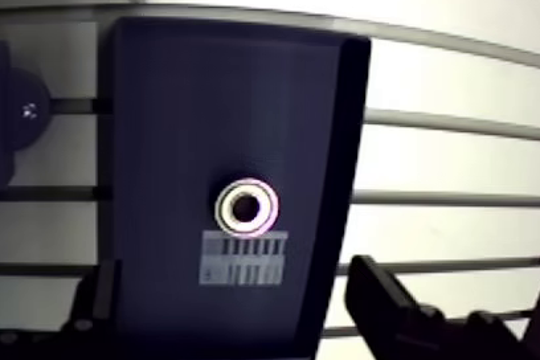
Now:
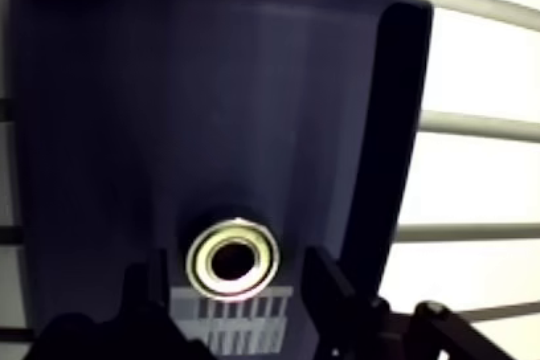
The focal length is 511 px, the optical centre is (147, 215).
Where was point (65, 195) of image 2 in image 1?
[135, 163]
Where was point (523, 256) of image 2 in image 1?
[465, 220]
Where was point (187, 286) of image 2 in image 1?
[214, 229]
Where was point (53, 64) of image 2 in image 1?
[132, 76]
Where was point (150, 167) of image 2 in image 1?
[192, 145]
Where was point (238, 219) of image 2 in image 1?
[250, 178]
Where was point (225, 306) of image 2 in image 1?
[241, 244]
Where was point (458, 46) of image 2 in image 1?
[400, 66]
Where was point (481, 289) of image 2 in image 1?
[432, 244]
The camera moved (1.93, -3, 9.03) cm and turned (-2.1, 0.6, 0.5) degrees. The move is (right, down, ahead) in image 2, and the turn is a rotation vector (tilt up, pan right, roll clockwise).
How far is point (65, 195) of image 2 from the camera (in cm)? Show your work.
Match in image 1: (135, 163)
Lens distortion: small
Without the rotation = (135, 163) rotated by (2.1, -0.6, -0.5) degrees = (129, 144)
Shift in x = 129 - 65 = 64 px
Pixels from centre = 129 - 147 = -18 px
Depth = (focal length * move right - pixels from centre * move ahead) / shift = (511 * 1.93 - (-18) * 9.03) / 64 = (986.23 - (-162.54)) / 64 = 1148.77 / 64 = 17.9 cm
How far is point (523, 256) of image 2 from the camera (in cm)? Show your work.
Match in image 1: (465, 220)
Lens distortion: too large to triangulate
Depth by eye ≈ 20.7 cm
